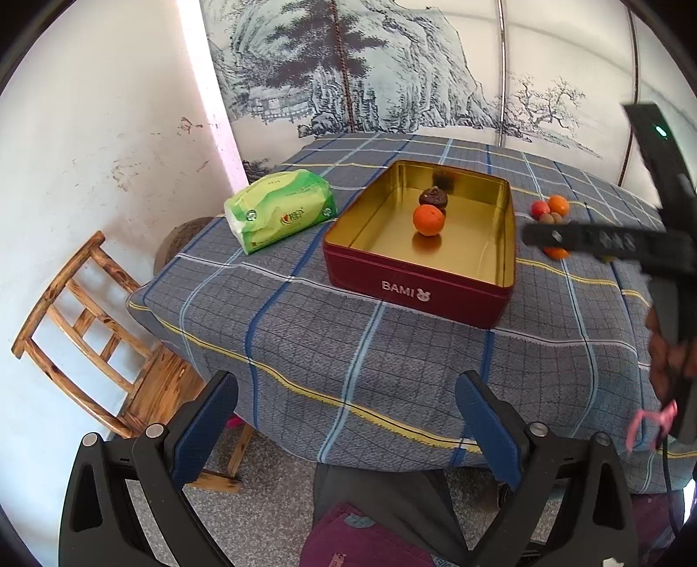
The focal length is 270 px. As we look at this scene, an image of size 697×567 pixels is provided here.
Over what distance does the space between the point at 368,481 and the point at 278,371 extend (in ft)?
0.412

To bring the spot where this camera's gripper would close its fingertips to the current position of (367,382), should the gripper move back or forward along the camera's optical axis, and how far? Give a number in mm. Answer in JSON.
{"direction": "forward", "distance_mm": 70}

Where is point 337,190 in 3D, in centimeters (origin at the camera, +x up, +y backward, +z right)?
(17.5, -42.1, -1.5)

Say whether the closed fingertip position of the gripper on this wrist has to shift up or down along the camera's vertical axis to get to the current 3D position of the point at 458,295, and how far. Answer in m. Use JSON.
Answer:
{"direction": "up", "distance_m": 0.035}

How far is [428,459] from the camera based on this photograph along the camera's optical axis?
0.516 feet

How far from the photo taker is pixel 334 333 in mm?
232

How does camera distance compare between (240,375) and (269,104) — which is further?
(269,104)

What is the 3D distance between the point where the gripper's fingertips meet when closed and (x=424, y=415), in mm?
91

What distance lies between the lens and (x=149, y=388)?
1.833 ft

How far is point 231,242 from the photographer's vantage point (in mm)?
358

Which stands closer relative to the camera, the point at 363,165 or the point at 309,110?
the point at 363,165

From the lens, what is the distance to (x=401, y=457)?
166 millimetres

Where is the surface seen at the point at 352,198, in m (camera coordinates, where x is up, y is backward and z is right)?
(0.151, -0.395, 0.009)

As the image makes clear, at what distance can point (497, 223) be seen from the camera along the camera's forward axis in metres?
0.319

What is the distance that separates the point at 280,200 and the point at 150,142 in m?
0.780

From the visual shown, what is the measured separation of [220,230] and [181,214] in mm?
662

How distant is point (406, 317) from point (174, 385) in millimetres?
632

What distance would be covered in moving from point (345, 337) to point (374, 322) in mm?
29

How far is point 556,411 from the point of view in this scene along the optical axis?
0.480 feet

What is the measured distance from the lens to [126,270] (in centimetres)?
67.2

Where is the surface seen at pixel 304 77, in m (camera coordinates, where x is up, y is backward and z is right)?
(0.720, -0.657, -0.139)

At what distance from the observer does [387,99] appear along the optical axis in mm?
672

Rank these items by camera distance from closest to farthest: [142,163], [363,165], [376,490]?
[376,490], [363,165], [142,163]

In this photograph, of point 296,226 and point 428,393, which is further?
point 296,226

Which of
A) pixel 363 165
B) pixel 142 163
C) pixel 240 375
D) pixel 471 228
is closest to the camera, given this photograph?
pixel 240 375

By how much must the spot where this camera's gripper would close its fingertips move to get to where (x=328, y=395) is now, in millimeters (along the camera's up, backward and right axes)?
(-46, -77, -14)

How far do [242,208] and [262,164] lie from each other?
31.69 inches
